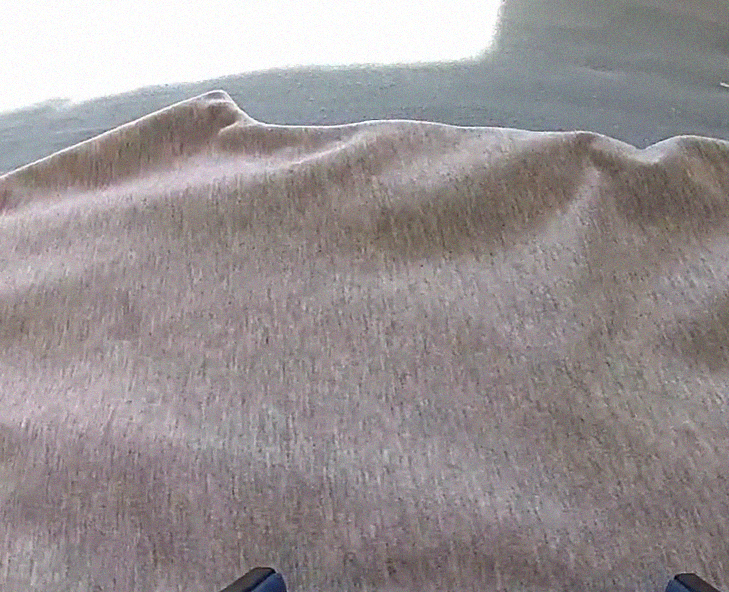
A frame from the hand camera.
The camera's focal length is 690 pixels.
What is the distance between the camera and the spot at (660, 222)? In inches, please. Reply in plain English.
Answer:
8.4 inches.
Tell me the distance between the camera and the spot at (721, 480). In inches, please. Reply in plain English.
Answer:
It's about 5.9 inches away.
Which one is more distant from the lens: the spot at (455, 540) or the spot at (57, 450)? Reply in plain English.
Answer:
The spot at (57, 450) sits farther back.
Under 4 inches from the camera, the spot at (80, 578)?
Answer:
no
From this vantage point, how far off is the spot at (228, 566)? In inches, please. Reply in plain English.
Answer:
Approximately 6.1 inches.
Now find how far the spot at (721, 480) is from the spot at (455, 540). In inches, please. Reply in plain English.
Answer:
My estimate is 2.7 inches.
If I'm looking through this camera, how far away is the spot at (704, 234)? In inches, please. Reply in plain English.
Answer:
It's roughly 8.1 inches from the lens.
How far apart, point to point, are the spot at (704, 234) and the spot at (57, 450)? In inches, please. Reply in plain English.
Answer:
It's about 8.3 inches.
